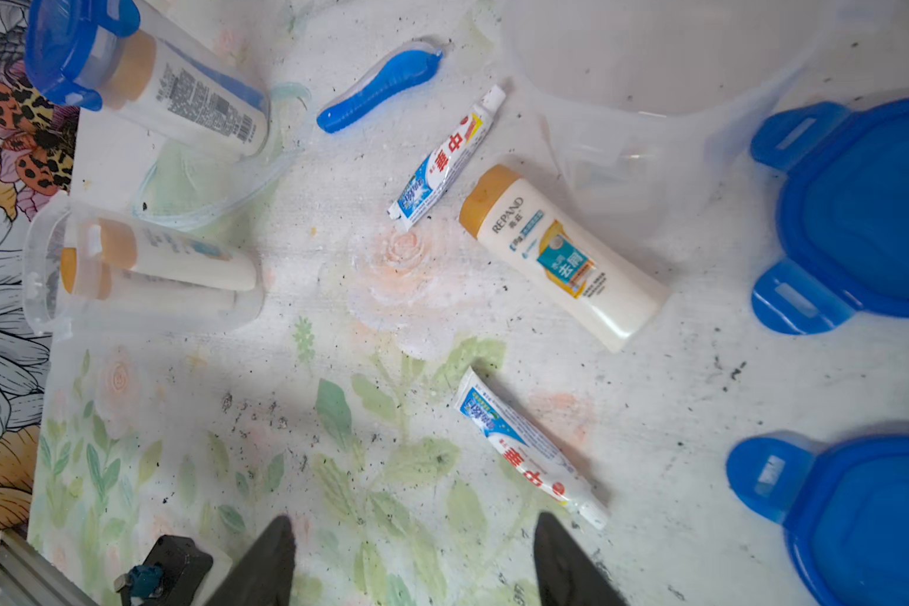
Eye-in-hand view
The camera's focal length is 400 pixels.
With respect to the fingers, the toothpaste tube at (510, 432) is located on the right.
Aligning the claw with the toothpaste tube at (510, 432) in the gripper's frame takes 0.06 metres right and 0.08 metres down.
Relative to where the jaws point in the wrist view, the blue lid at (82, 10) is 0.13 metres up.
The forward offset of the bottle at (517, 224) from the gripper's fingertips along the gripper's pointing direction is 0.16 metres.
